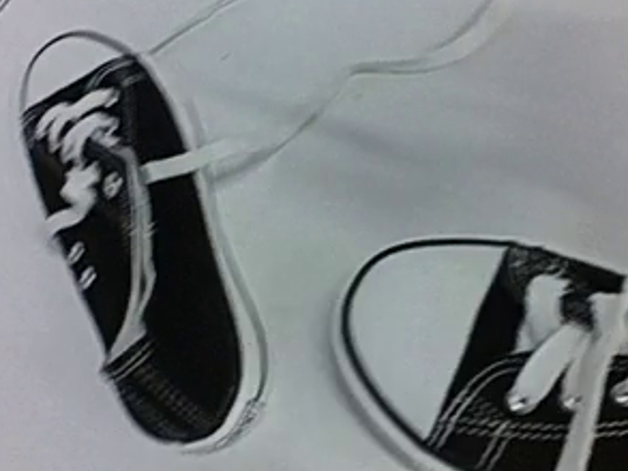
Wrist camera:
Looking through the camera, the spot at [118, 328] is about 283 mm away.
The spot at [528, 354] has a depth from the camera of 218 mm.
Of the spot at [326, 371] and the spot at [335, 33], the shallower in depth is the spot at [326, 371].
